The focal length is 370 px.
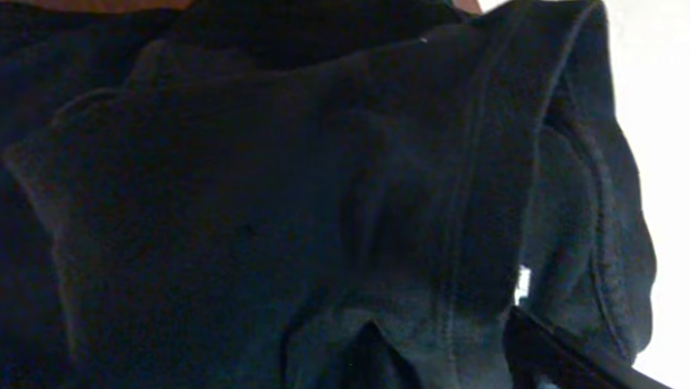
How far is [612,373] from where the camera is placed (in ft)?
0.202

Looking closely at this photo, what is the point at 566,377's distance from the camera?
0.233 feet

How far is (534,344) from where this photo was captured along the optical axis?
0.267ft

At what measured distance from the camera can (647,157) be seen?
37.8 centimetres

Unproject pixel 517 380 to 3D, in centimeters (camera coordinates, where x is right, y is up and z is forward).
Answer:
(4.2, -4.5, 8.9)

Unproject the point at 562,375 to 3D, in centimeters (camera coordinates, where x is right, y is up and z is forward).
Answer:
(4.3, -3.6, 7.2)

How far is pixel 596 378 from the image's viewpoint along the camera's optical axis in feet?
0.207

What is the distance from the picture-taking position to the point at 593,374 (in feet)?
0.209

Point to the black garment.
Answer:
(260, 187)

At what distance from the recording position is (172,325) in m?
0.094

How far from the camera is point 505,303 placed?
8.6cm
